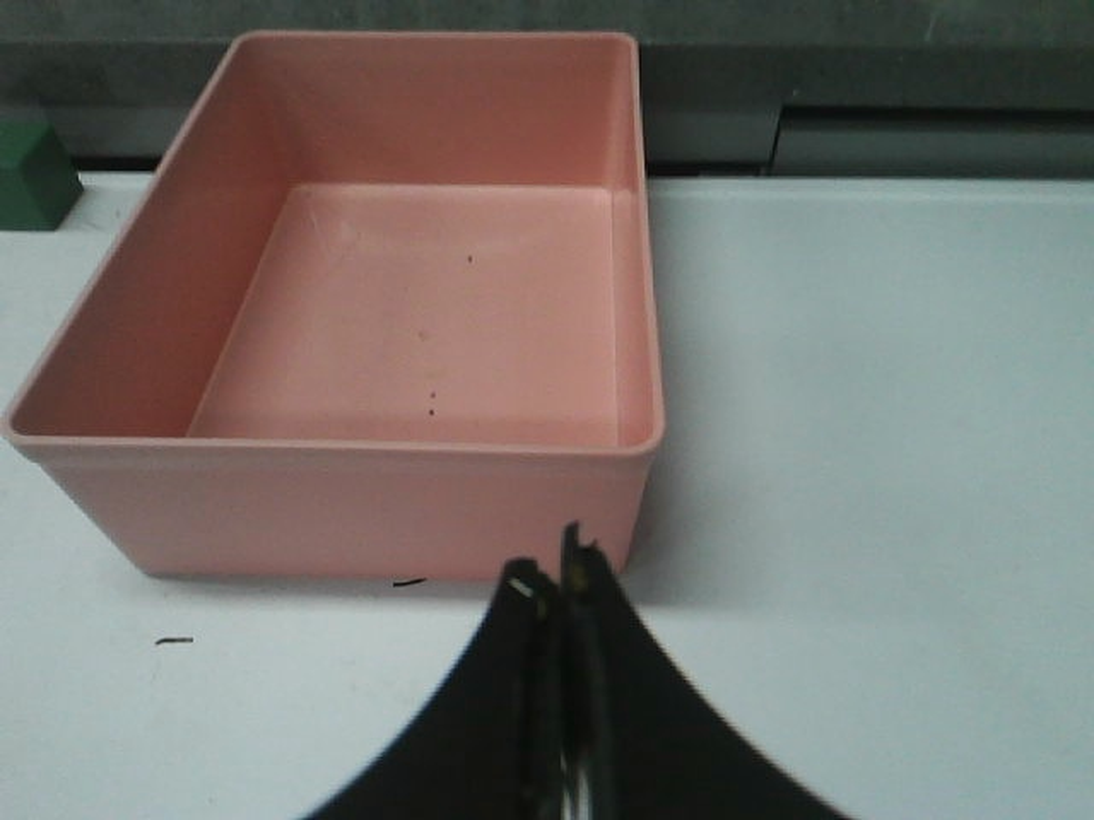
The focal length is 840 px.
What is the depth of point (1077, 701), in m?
0.332
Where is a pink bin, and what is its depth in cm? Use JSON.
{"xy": [359, 349], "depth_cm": 47.0}
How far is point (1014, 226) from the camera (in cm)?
54.1
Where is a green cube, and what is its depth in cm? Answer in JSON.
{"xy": [40, 183], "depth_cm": 53.7}
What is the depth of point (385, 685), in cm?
34.1
